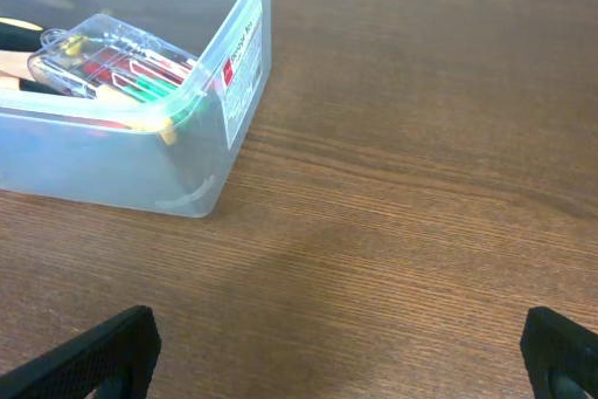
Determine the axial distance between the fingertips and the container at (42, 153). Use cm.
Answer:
11.5
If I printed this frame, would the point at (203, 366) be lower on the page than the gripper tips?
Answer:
yes
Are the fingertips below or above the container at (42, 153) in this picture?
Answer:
below
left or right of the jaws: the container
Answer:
left
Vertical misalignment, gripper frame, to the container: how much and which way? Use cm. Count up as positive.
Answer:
+0.5
